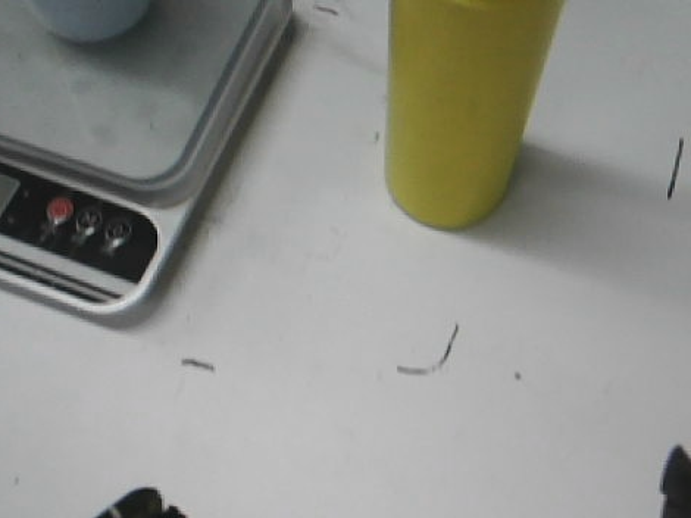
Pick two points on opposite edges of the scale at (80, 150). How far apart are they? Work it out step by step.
Actual size ~ 13.4 cm
Edge pixels: (114, 40), (114, 312)
Size in the image = 312 - 40 = 272 px
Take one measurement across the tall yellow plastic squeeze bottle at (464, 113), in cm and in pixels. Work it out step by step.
Actual size ~ 5.8 cm
Edge pixels: (388, 111), (526, 115)
Size in the image = sqrt((526 - 388)**2 + (115 - 111)**2) = 138 px
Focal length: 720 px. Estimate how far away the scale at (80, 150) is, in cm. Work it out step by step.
Distance = focal length * actual size / size in the image = 720 * 13.4 / 272 = 35.5 cm
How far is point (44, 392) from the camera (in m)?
0.33
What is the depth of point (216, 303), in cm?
34.7
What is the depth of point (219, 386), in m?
0.33
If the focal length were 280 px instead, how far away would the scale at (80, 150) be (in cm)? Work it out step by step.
Distance = focal length * actual size / size in the image = 280 * 13.4 / 272 = 13.8 cm
